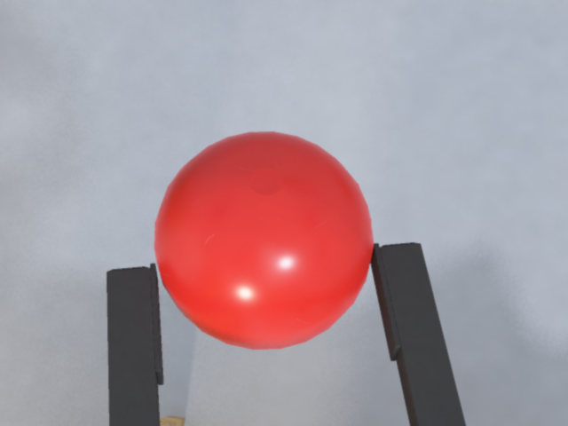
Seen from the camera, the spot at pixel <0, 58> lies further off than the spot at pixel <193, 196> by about 91.9 cm.
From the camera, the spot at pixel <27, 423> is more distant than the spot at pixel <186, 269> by 83.5 cm.
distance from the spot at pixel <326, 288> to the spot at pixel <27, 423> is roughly 93.0 cm
